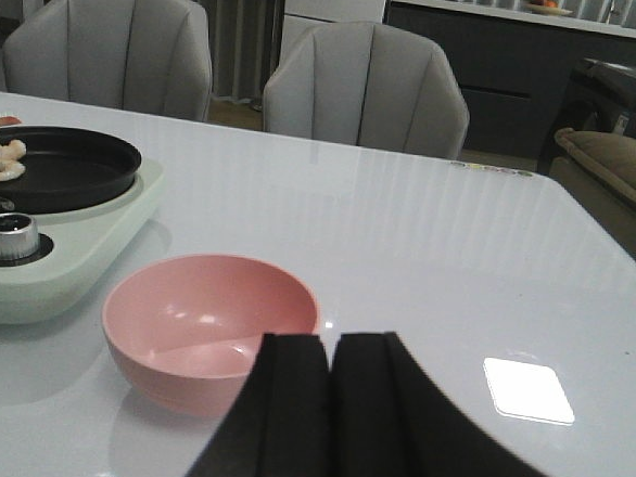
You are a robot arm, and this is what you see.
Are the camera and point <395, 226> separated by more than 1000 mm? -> No
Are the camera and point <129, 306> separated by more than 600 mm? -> No
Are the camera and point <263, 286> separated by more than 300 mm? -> Yes
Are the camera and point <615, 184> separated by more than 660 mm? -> Yes
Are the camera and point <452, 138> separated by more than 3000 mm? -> No
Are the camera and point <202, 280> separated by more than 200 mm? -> Yes
